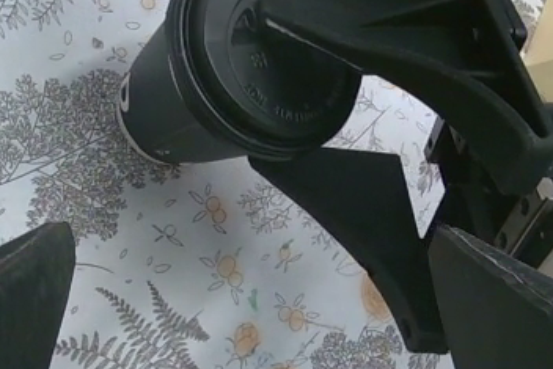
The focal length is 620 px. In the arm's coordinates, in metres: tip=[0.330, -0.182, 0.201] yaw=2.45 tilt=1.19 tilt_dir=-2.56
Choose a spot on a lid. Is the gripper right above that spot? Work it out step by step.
Lid: at (278, 88)
Where the gripper would land: (31, 269)
Error right in the picture ≈ 0.055 m
Error up in the picture ≈ 0.067 m
Picture right, in the arm's axes = (cos(yaw), sin(yaw)) = (cos(2.45), sin(2.45)) = (-0.770, 0.638)
Picture up, in the arm's axes = (-sin(yaw), cos(yaw)) = (-0.638, -0.770)
Move = error right × picture right + error up × picture up = 0.055 × (-0.770, 0.638) + 0.067 × (-0.638, -0.770) = (-0.085, -0.017) m
Target = tip + move = (0.330, -0.182) + (-0.085, -0.017) = (0.245, -0.199) m
Length of the move = √((-0.085)² + (-0.017)²) = 0.087 m
Lined up (within 0.02 m)? 0.087 ≥ 0.02, so no
